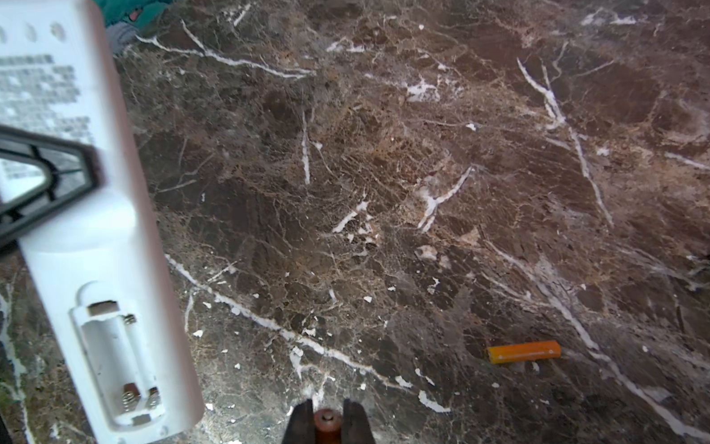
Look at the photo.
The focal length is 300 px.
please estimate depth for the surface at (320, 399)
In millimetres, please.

210 millimetres

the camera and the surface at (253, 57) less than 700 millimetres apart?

Yes

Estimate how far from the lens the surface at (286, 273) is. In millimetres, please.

252 millimetres

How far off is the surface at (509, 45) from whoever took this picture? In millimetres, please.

330 millimetres

